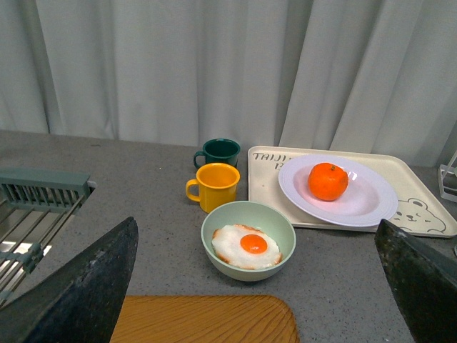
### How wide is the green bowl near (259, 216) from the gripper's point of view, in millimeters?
about 133 mm

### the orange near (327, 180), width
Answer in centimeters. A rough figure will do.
about 7 cm

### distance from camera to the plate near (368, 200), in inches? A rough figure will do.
about 23 in

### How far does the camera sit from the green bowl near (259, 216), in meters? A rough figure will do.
about 0.46 m

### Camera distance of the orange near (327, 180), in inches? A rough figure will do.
about 21 in

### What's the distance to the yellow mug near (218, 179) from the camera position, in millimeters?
about 542 mm

